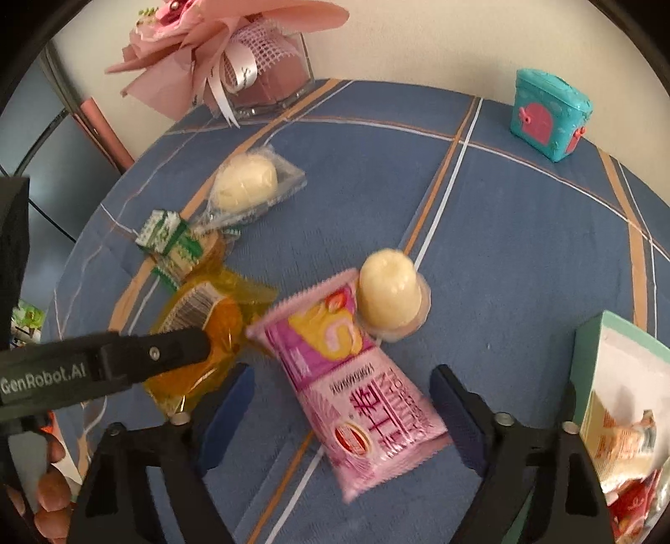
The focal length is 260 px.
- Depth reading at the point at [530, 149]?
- 18.1 cm
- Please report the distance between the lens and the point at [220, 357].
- 12.2 cm
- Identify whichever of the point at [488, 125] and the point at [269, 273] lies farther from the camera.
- the point at [488, 125]
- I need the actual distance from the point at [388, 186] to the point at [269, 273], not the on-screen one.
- 11.1 cm
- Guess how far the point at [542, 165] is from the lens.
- 16.9 cm
